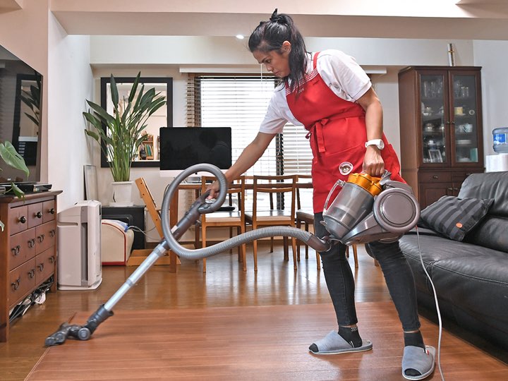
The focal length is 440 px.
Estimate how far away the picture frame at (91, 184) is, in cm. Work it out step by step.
Opposite edges: (89, 164), (91, 200)
True span ≈ 37.4 cm
Span in the image = √((91 − 89)² + (200 − 164)²) = 36 px
Distance = focal length × true span ÷ span in the image = 440 × 37.4 ÷ 36 = 457.1 cm
